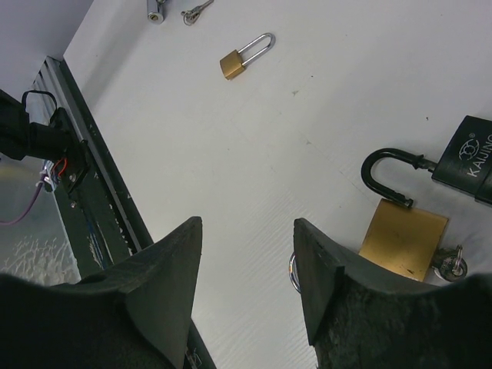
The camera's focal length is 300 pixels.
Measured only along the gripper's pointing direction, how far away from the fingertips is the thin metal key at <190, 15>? 39.1 cm
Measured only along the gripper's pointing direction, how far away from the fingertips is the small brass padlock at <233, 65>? 26.9 cm
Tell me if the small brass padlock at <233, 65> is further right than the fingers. Nope
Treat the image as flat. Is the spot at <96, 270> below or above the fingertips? Below
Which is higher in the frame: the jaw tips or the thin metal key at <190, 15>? The thin metal key at <190, 15>
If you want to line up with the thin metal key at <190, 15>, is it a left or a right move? Left
